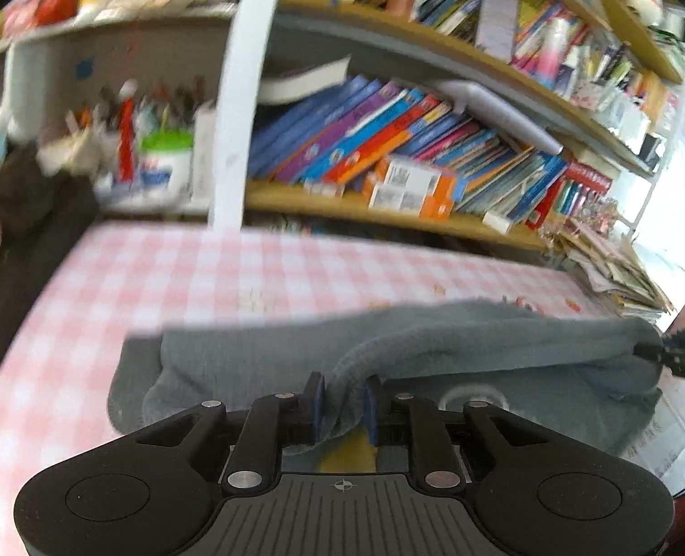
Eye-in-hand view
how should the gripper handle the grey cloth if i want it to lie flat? pinch an edge and gently spread it
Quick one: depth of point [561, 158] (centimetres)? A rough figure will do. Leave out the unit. 59
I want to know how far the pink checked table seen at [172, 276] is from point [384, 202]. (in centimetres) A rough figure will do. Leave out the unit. 32
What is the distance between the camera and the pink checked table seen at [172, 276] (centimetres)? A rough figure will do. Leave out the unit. 33
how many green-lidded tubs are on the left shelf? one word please one
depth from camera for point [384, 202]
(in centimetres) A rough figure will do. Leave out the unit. 50
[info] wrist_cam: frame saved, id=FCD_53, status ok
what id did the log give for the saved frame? the saved frame's id is FCD_53.
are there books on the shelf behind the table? yes, there's a row of colorful books on the shelf.
